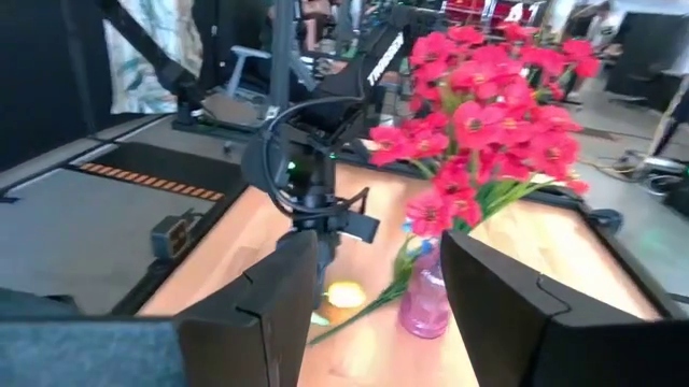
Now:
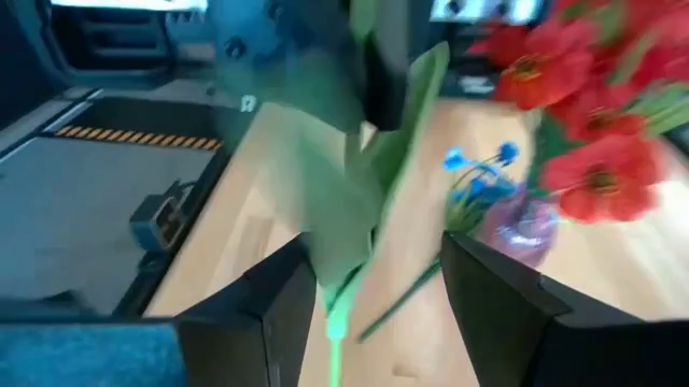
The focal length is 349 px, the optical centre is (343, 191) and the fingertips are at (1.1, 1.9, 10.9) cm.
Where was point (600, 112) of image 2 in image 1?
[454, 181]
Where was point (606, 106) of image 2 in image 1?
[458, 178]
